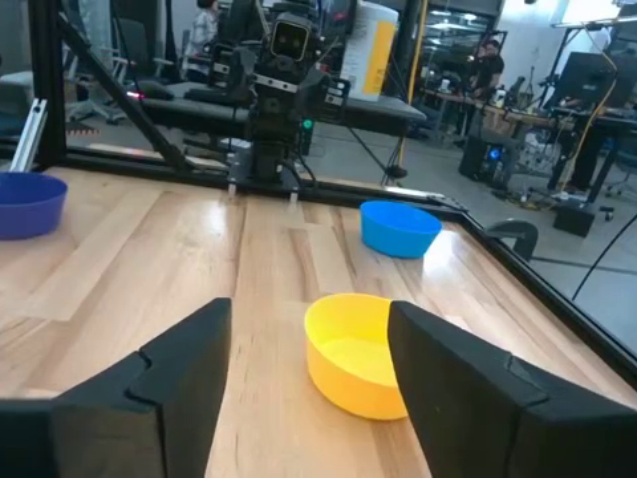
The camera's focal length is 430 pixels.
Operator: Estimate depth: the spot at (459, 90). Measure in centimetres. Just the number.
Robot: 463.7
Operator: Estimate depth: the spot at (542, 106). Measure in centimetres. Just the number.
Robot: 430.3
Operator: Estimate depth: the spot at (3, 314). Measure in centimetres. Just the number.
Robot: 34.5
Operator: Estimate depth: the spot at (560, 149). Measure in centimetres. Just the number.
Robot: 425.0
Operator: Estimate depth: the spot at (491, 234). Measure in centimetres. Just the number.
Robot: 74.7
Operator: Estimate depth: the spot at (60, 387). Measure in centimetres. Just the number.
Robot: 29.2
